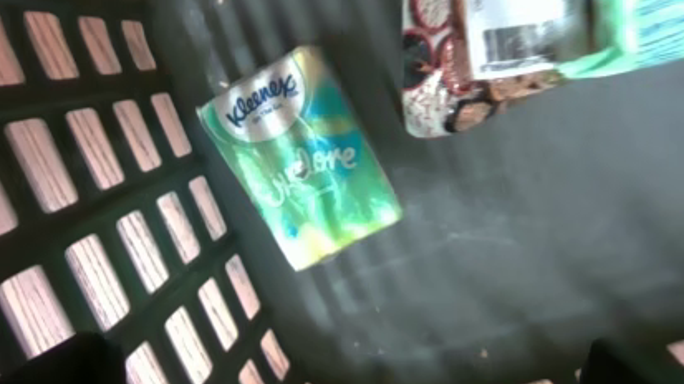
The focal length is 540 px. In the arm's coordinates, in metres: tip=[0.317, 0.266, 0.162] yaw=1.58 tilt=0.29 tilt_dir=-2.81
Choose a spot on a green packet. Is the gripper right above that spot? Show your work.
Green packet: at (280, 124)
Going straight down, the gripper lands at: (367, 214)
Offset right in the image ≈ -0.033 m
Offset up in the image ≈ 0.032 m
Image right, in the arm's axes = (cos(yaw), sin(yaw)) = (cos(1.58), sin(1.58)) = (-0.009, 1.000)
Image up, in the arm's axes = (-sin(yaw), cos(yaw)) = (-1.000, -0.009)
Move = offset right · image right + offset up · image up = -0.033 · (-0.009, 1.000) + 0.032 · (-1.000, -0.009) = (-0.032, -0.033) m
New position = tip + move = (0.317, 0.266) + (-0.032, -0.033) = (0.285, 0.233) m
Length of the move = √((-0.032)² + (-0.033)²) = 0.046 m
Lined up (within 0.02 m)? 0.046 ≥ 0.02, so no
